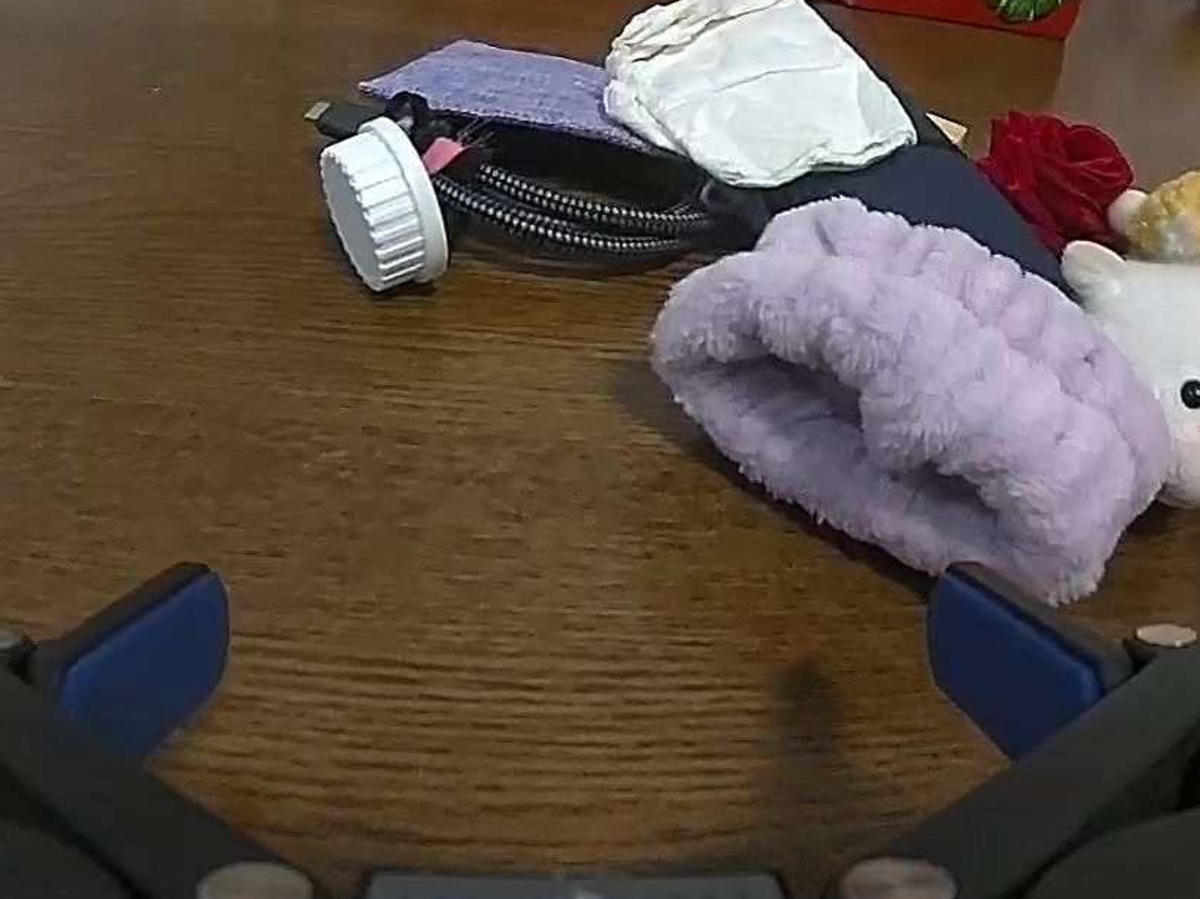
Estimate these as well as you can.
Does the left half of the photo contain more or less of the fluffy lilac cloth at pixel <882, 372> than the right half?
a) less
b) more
a) less

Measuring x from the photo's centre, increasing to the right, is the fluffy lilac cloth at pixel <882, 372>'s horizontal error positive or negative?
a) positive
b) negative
a) positive

